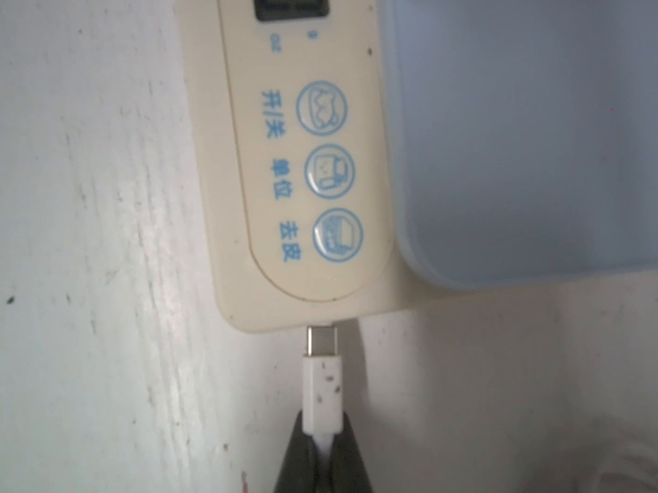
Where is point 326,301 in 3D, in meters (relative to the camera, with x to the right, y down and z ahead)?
(-0.001, 0.013, 0.077)

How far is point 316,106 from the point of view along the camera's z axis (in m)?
0.078

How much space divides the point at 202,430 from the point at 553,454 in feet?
0.372

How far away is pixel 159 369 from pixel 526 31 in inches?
4.91

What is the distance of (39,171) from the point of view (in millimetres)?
88

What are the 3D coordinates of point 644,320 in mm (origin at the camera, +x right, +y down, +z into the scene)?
(105, 23, 108)

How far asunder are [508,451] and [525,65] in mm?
106

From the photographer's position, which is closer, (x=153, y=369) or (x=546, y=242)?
(x=546, y=242)

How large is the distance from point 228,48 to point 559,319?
12.4 cm

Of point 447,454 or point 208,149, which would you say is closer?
point 208,149

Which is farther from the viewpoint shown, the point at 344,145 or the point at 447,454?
the point at 447,454

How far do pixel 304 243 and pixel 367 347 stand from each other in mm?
41

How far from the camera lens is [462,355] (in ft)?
0.331

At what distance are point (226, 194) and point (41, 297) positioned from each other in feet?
0.212

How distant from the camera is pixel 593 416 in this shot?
0.106 m

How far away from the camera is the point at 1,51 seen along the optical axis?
8.6 centimetres

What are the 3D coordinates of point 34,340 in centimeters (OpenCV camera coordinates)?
(-8.5, 2.5, 8.8)

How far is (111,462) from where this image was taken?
3.57 inches

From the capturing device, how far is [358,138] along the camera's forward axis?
0.257 ft

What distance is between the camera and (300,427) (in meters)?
0.084

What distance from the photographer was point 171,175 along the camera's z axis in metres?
0.091
